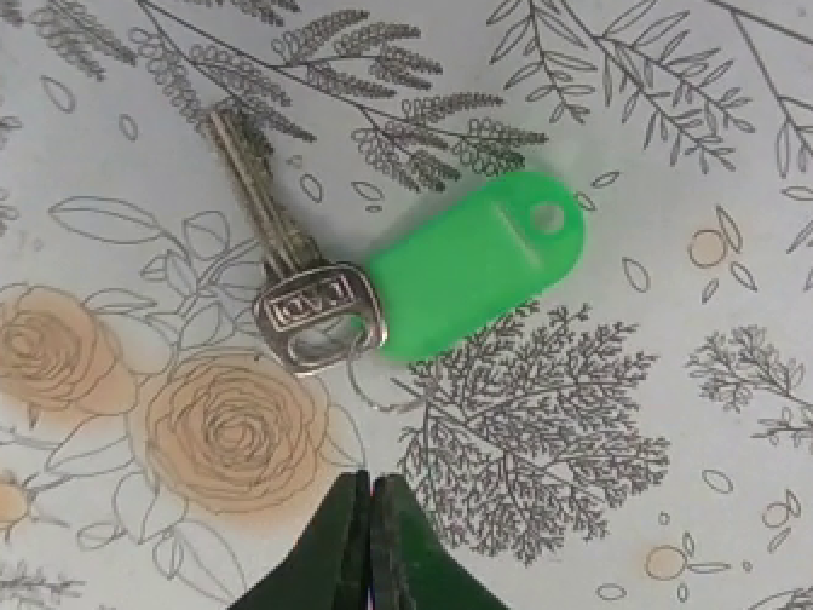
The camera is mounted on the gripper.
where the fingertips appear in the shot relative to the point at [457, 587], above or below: Above
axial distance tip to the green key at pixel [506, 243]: 0.05m
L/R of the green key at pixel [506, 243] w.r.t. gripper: Right
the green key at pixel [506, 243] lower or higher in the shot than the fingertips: Higher
